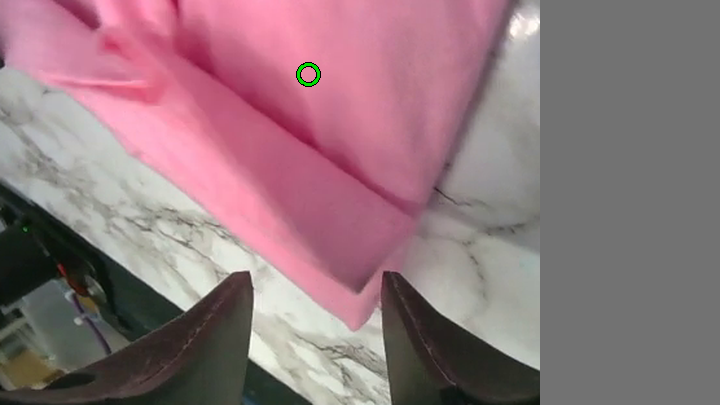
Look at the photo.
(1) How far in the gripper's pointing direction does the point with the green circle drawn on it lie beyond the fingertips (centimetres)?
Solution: 5
